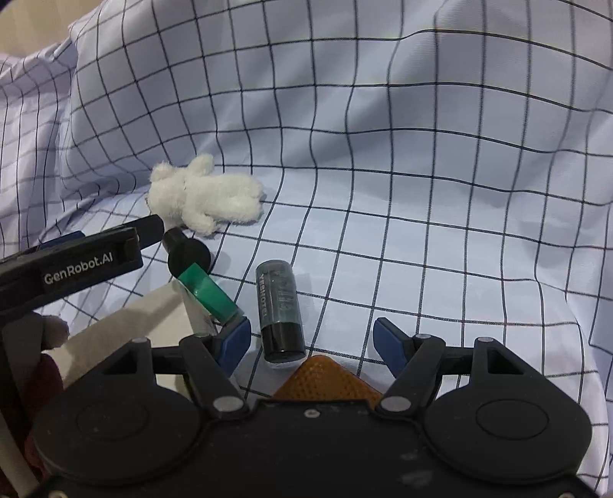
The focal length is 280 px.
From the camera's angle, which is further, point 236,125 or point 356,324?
point 236,125

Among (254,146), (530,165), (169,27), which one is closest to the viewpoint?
(169,27)

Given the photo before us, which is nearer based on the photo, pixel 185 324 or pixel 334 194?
pixel 185 324

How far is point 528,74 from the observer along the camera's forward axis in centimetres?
12.8

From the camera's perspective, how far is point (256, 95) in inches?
7.44

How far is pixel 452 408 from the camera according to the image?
5.1 centimetres

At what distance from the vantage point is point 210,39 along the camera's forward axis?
15.4cm

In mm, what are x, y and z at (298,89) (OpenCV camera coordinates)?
(-12, -119, 186)

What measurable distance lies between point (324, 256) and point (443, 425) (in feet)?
0.555

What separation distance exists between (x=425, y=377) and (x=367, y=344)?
4.46 inches

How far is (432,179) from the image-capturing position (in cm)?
22.0

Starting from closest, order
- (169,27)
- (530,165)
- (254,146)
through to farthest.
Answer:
(169,27) → (530,165) → (254,146)

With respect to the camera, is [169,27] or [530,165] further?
[530,165]

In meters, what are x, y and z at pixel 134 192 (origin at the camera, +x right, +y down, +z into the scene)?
(-0.193, -0.064, 0.260)

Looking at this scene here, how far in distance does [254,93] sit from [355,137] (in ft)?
0.285

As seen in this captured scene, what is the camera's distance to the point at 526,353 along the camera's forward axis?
0.149 meters

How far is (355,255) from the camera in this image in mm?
209

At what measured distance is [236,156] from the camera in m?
0.241

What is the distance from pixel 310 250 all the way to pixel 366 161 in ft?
0.294

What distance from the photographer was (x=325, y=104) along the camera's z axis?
0.649 feet

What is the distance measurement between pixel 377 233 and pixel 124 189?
0.851ft

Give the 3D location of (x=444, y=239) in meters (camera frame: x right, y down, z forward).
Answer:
(0.101, -0.010, 0.207)

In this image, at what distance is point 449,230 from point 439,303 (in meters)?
0.065
